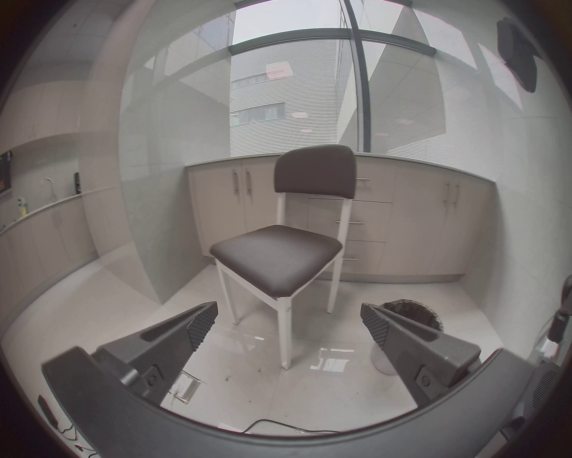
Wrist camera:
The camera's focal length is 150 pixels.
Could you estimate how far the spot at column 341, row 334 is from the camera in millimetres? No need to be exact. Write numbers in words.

six hundred nineteen millimetres

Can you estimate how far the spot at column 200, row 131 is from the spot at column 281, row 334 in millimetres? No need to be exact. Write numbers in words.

one thousand two hundred seventy-two millimetres

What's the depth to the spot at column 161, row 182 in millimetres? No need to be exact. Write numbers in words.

six hundred ninety-four millimetres

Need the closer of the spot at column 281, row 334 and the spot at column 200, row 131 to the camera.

the spot at column 281, row 334

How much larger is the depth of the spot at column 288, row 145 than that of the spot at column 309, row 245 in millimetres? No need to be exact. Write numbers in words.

six hundred forty-three millimetres

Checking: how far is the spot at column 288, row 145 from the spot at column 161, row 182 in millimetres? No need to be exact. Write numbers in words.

nine hundred sixty-three millimetres

